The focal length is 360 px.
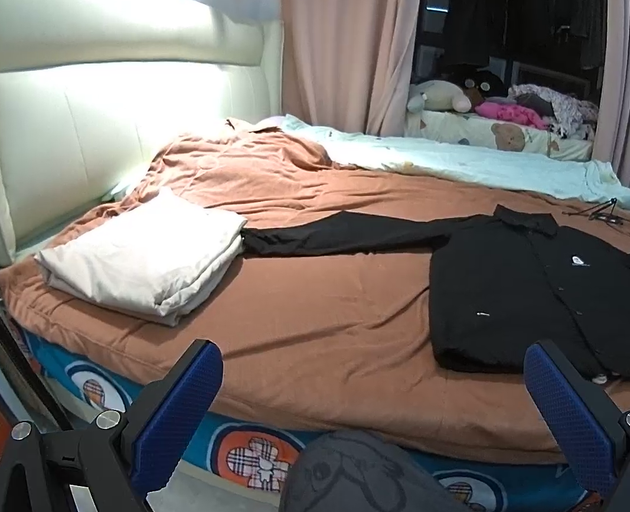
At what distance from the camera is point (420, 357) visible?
44.2 centimetres

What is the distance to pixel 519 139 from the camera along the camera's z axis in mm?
1807

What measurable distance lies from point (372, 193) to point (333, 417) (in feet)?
2.879

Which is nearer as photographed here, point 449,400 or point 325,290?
point 449,400

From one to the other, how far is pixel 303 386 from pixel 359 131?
1.791 meters

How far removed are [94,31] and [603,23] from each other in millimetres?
2695

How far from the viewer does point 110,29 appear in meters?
0.813

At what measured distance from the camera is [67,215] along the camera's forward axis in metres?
0.779

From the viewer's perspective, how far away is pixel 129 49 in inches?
36.40

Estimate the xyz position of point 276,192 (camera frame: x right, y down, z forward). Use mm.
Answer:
(-118, -186, 1074)

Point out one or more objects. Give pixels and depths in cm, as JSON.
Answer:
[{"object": "folded pale cloth", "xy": [143, 254], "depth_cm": 59.5}]

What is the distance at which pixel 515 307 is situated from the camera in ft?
1.753

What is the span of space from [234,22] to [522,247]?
5.180 ft

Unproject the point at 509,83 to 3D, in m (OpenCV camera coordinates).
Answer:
(1.470, -1.339, 2.307)

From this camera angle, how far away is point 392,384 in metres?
0.402

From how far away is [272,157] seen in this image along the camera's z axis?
3.962 ft

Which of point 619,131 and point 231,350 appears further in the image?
point 619,131

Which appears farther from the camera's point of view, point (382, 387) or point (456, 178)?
point (456, 178)
